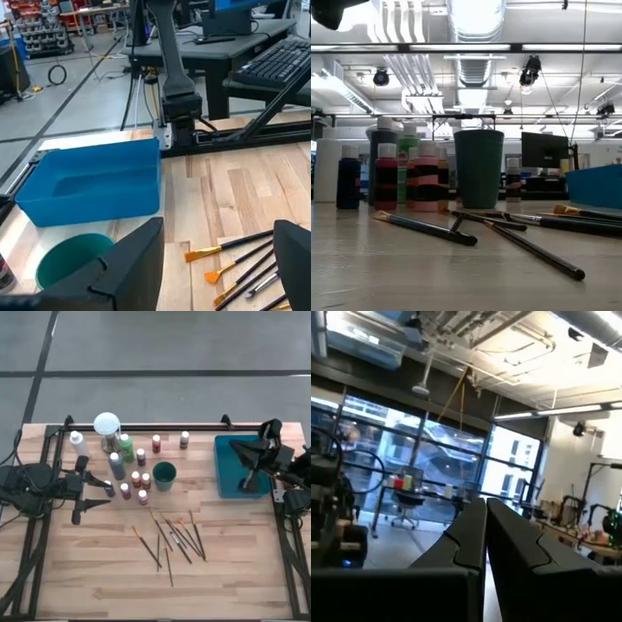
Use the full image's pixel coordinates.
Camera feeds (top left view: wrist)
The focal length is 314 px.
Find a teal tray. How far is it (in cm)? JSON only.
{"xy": [94, 183], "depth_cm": 67.7}
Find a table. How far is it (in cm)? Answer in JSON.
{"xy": [293, 192], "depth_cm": 57.6}
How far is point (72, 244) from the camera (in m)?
0.358
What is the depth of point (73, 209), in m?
0.548
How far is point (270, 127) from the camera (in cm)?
75.6
